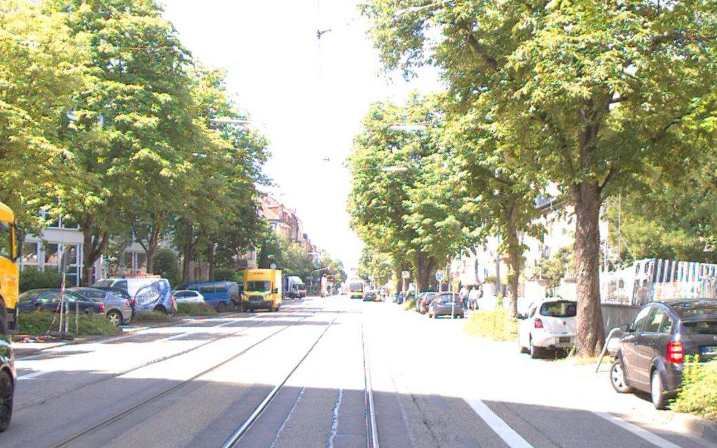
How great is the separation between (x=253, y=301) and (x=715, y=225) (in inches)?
1230

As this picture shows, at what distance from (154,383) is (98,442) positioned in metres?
7.28

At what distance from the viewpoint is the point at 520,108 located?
24.7 meters

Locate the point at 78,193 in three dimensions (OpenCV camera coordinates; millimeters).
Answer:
(-9295, -955, 37099)

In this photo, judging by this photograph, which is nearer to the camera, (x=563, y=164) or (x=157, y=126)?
(x=563, y=164)

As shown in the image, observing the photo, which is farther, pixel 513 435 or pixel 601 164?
pixel 601 164

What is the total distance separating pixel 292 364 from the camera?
926 inches

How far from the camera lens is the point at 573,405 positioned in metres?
16.5

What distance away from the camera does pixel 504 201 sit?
3657 centimetres

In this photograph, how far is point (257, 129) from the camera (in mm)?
72477

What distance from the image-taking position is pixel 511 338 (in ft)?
114

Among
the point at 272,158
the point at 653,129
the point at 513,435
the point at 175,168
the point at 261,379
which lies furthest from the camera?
the point at 272,158

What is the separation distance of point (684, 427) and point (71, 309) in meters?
23.7

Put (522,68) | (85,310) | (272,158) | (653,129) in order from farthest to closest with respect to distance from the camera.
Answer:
(272,158) → (85,310) → (653,129) → (522,68)

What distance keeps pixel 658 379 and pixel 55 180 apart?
2549 centimetres

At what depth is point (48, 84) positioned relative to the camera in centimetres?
3725

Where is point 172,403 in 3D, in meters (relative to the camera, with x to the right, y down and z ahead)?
(-2.56, 2.36, 15.22)

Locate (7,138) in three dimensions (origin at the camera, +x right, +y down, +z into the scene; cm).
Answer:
(-1024, -236, 3283)

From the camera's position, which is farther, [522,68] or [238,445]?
[522,68]

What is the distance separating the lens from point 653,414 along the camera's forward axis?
612 inches

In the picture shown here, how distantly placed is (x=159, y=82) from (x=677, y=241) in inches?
1055

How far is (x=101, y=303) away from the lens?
3935cm

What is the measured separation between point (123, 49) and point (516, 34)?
90.8 ft
